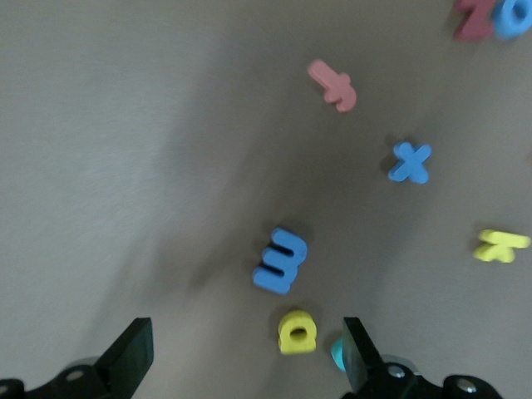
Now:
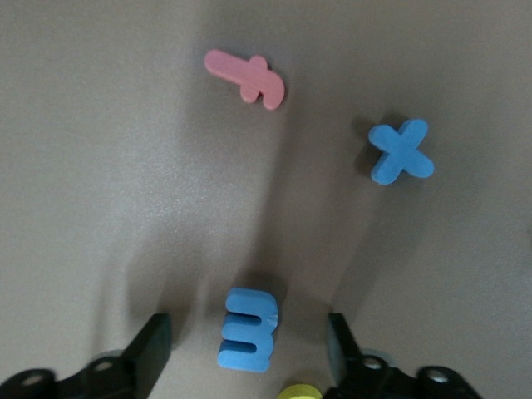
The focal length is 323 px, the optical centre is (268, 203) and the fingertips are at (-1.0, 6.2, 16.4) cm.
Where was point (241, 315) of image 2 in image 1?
[279, 249]
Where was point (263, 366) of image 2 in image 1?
[285, 289]
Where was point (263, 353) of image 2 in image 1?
[287, 279]
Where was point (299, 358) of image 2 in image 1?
[308, 291]
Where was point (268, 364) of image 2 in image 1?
[289, 288]
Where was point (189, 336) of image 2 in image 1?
[234, 259]
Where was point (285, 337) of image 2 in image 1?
[303, 273]
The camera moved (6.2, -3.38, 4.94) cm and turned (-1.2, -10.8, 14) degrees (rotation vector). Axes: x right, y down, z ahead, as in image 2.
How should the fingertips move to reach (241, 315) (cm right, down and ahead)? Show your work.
In image 1: (279, 249)
Lens distortion: small
Without the rotation = (279, 249) rotated by (1.2, 10.8, -14) degrees = (351, 232)
Parallax in x = 351 - 241 = 110 px
Pixels from centre = 351 - 268 = 83 px
Depth = (focal length · move right - pixels from centre · move ahead) / parallax = (323 · 6.2 - 83 · 4.94) / 110 = (2002.6 - 410.02) / 110 = 1592.58 / 110 = 14.5 cm
Right of the camera = (x - centre x) · depth / focal length = (241 - 268) · 14.5 / 323 = -1.2 cm
Down from the camera = (y - centre y) · depth / focal length = (315 - 203) · 14.5 / 323 = 5.0 cm
From the fingertips = (right, down, depth) - fingertips = (-1.2, 5.0, 14.5) - (-1.0, 6.2, 16.4) = (-0.2, -1.2, -1.9) cm
Would the fingertips close on that exact spot? maybe
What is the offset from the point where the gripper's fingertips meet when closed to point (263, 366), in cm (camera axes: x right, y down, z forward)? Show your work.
In image 1: (285, 289)
Lens distortion: small
Without the rotation = (285, 289) rotated by (1.2, 10.8, -14) degrees = (367, 270)
Parallax in x = 367 - 263 = 104 px
Pixels from centre = 367 - 268 = 99 px
Depth = (focal length · move right - pixels from centre · move ahead) / parallax = (323 · 6.2 - 99 · 4.94) / 104 = (2002.6 - 489.06) / 104 = 1513.54 / 104 = 14.6 cm
Right of the camera = (x - centre x) · depth / focal length = (263 - 268) · 14.6 / 323 = -0.2 cm
Down from the camera = (y - centre y) · depth / focal length = (366 - 203) · 14.6 / 323 = 7.4 cm
From the fingertips = (right, down, depth) - fingertips = (-0.2, 7.4, 14.6) - (-1.0, 6.2, 16.4) = (0.8, 1.2, -1.8) cm
Would the fingertips close on that exact spot? yes
